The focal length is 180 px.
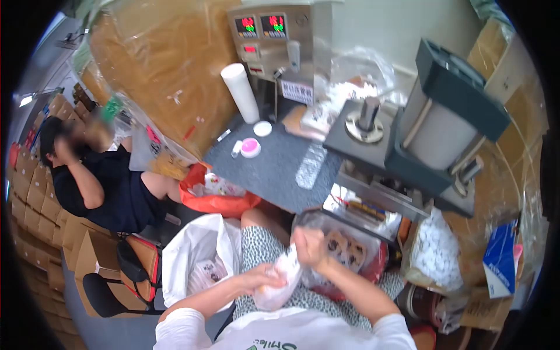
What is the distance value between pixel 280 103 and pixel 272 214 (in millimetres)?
438

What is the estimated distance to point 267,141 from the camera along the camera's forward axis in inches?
21.87

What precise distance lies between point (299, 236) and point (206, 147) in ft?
1.37

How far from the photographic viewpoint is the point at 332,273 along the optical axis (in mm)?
303

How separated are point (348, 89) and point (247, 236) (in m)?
0.60

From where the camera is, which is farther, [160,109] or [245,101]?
[245,101]

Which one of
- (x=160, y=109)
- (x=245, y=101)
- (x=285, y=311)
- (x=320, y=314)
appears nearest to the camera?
(x=320, y=314)

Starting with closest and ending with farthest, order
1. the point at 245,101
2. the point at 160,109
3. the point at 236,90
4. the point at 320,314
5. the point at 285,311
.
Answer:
the point at 320,314 < the point at 285,311 < the point at 160,109 < the point at 236,90 < the point at 245,101

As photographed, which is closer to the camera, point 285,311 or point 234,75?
point 285,311

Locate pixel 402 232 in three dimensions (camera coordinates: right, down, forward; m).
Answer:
(0.307, 0.143, 0.362)

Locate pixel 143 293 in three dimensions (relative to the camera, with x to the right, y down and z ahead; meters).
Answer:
(-0.634, 0.541, 0.498)

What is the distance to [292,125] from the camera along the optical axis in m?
0.55

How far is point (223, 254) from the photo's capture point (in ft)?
1.66

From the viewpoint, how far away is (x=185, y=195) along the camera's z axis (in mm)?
661

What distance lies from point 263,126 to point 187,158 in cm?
26.6

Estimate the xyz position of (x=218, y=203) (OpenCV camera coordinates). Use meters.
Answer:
(-0.239, 0.104, 0.649)

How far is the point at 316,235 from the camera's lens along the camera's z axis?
310mm

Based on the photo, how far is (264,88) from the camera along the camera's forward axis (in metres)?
0.55

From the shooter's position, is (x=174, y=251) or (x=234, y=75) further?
(x=174, y=251)

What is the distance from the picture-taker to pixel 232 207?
0.64 metres

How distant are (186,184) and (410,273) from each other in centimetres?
82.5

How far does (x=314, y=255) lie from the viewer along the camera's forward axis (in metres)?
0.29

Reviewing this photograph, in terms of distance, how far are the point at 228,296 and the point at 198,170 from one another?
60.5 cm
